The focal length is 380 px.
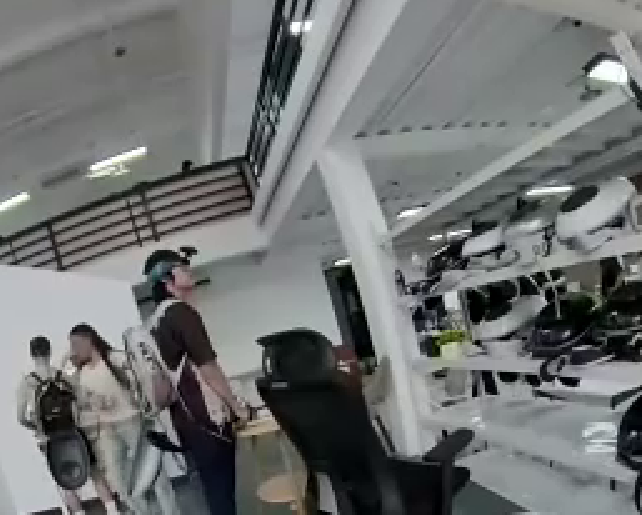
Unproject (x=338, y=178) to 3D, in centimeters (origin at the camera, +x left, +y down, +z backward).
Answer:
(-13.1, -55.8, -295.1)

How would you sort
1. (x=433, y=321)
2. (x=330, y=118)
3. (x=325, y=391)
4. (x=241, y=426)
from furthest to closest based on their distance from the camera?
(x=433, y=321), (x=330, y=118), (x=241, y=426), (x=325, y=391)

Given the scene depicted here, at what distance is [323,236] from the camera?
6355 millimetres

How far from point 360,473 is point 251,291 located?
4953 mm

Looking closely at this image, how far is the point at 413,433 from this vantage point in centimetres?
267.5

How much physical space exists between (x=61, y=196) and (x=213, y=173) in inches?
159.84

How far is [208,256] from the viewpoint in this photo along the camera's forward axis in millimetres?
4900

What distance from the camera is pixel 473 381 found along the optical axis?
295.1 centimetres

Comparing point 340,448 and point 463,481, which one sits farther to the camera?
point 463,481

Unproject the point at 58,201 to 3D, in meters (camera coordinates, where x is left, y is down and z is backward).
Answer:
(5.152, -1.563, -6.913)

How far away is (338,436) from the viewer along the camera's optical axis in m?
1.083

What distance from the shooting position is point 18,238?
166.84 inches

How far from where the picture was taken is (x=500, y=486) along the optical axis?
1.995 meters

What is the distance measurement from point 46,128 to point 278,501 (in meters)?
6.973

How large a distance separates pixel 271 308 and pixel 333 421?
4.950 m

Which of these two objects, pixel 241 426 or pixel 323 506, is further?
pixel 241 426

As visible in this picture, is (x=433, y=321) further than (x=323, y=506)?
Yes

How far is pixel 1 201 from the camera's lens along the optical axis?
630.8 centimetres

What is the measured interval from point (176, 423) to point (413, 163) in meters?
3.942

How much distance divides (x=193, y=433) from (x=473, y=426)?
170.2cm

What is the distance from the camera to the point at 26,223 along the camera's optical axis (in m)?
6.607

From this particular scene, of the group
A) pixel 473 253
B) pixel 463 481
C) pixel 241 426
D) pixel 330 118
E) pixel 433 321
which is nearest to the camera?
pixel 463 481

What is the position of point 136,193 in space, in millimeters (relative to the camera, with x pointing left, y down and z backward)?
(2370, -992, -4914)
